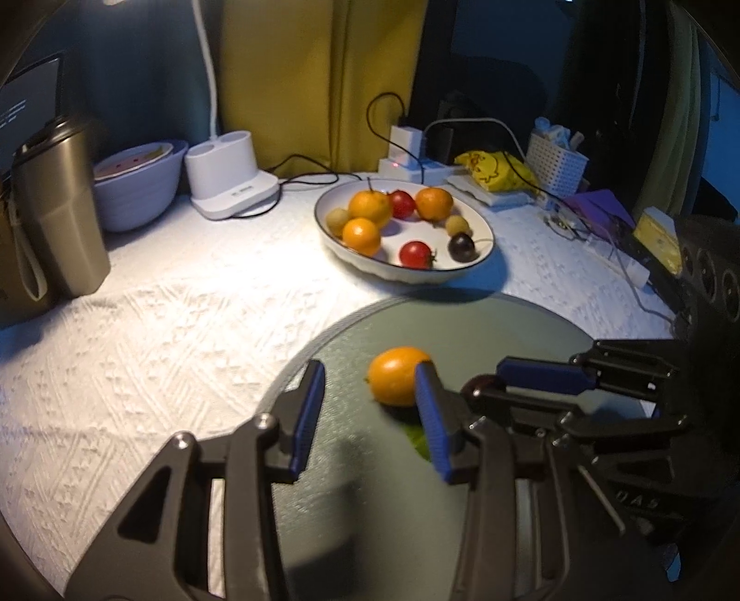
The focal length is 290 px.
point-to-point distance point column 300, row 136–the tabletop at column 162, row 324	30 cm
